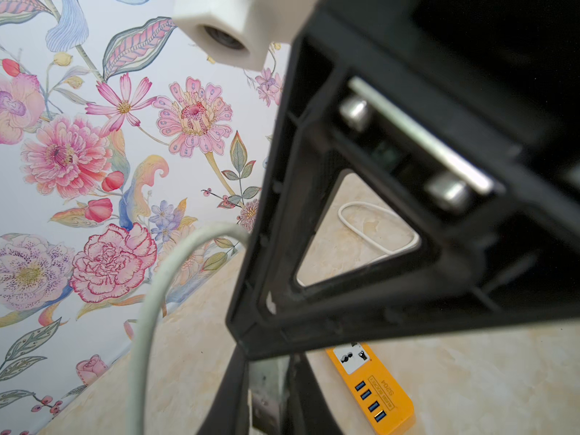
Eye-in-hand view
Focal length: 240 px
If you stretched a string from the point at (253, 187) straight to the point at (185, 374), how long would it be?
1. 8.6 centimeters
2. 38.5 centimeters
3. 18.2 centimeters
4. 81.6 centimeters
2
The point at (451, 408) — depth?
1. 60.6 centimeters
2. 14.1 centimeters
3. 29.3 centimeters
3
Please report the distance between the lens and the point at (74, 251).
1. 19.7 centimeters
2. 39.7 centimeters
2
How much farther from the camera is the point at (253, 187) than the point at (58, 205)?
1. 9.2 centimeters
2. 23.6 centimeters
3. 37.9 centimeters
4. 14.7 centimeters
2
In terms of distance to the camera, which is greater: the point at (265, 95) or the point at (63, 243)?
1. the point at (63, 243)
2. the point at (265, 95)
2
